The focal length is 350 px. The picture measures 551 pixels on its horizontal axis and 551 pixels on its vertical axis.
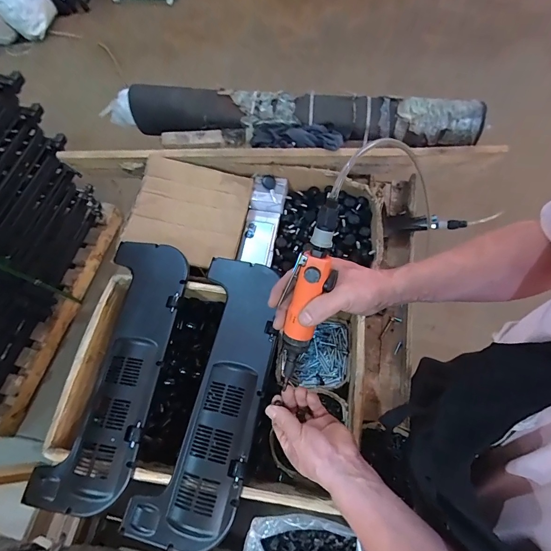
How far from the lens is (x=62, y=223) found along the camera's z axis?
1662 mm

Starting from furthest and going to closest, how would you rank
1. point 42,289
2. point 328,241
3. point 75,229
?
point 75,229, point 42,289, point 328,241

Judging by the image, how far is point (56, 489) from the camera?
55.6 centimetres

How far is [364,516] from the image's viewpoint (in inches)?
16.11

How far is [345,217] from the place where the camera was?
0.832 m

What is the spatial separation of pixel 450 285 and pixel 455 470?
21.6 cm

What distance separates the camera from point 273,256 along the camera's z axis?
2.765ft

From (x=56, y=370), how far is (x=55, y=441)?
113.4 centimetres

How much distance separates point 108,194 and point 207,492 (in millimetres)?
1855

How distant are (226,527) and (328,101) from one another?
91.4 cm

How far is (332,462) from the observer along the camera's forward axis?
45.3 centimetres

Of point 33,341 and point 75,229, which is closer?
point 33,341

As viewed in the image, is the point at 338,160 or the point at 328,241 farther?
the point at 338,160

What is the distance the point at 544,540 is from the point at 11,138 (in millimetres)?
1835

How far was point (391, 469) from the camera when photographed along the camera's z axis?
68.4 centimetres

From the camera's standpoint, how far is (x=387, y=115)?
2.804ft

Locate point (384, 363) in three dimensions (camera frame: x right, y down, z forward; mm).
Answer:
(260, 209, 823)

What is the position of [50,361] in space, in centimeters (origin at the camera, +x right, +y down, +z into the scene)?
(-99.1, 37.7, 152.9)

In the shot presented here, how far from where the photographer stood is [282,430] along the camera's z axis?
0.514 metres

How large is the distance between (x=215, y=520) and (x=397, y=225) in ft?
2.544

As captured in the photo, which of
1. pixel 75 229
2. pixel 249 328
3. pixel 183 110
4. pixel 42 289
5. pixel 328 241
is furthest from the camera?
pixel 75 229

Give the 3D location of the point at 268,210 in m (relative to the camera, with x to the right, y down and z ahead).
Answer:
(-0.017, -0.167, 0.885)

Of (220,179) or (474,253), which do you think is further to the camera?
(220,179)
